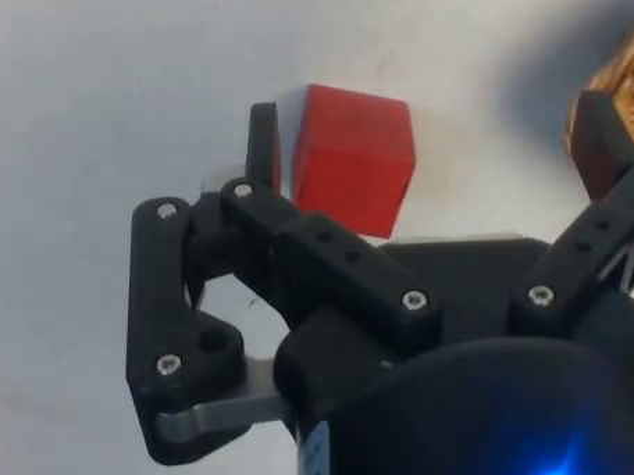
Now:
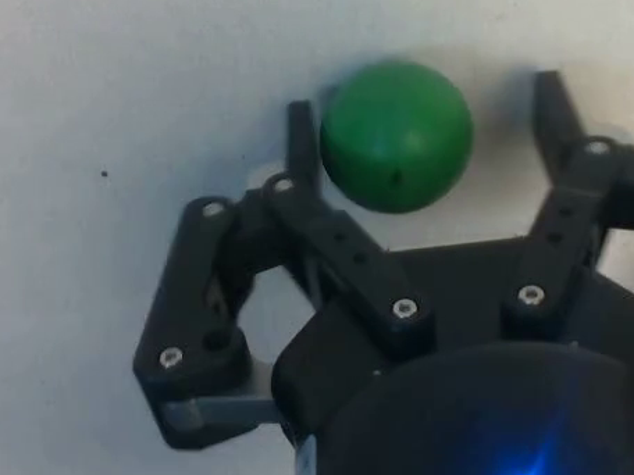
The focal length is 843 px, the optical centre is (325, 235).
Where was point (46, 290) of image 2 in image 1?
[39, 51]
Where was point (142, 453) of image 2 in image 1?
[107, 222]
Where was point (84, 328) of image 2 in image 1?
[67, 90]
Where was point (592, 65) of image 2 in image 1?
out of view
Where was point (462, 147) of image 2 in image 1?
out of view
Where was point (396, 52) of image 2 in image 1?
out of view
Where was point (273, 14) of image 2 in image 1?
out of view
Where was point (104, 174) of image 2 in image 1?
out of view
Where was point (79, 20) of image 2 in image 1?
out of view
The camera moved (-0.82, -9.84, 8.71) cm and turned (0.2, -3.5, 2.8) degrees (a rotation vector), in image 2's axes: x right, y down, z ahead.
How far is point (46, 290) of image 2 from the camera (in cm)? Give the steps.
Same point in image 1: (39, 51)
Lens distortion: small
Without the rotation = (39, 51) rotated by (-0.2, 3.5, -2.8) degrees = (87, 70)
Shift in y = 70 - 290 = -220 px
Pixels from centre = 70 - 235 = -165 px
Depth = (focal length * move down - pixels from centre * move ahead) / shift = (843 * (-9.84) - (-165) * 8.71) / (-220) = (-8295.12 - (-1437.15)) / (-220) = -6857.97 / (-220) = 31.2 cm
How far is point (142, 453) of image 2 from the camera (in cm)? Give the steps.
Same point in image 1: (107, 222)
Lens distortion: small
Without the rotation = (107, 222) rotated by (-0.2, 3.5, -2.8) degrees = (161, 234)
Shift in y = 234 - 453 = -219 px
Pixels from centre = 234 - 235 = -1 px
Depth = (focal length * move down - pixels from centre * move ahead) / shift = (843 * (-9.84) - (-1) * 8.71) / (-219) = (-8295.12 - (-8.71)) / (-219) = -8286.41 / (-219) = 37.8 cm
